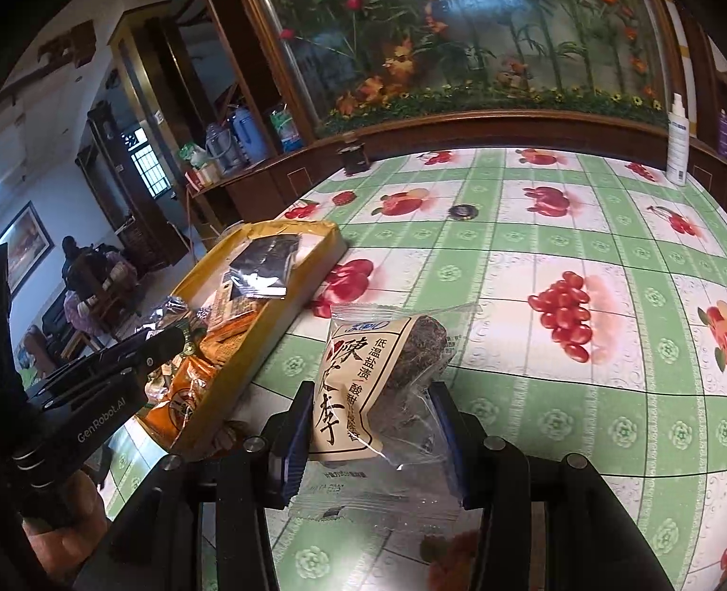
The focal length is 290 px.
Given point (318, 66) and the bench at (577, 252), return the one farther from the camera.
I think point (318, 66).
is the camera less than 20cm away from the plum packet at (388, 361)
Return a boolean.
true
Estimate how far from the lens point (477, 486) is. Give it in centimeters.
I'd say 6.0cm.
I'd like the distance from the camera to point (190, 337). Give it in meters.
Close to 0.258m.
